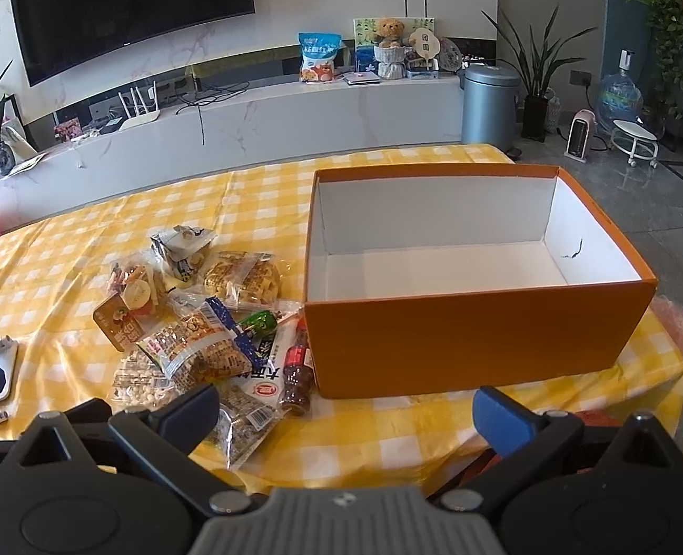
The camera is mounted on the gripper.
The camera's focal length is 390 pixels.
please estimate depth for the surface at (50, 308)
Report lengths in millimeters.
468mm

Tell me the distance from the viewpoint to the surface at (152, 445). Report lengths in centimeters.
7.2cm

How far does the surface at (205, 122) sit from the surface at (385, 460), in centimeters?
165.2cm

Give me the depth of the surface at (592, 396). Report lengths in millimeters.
306mm

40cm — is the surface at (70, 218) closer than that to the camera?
No

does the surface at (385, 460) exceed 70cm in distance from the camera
No

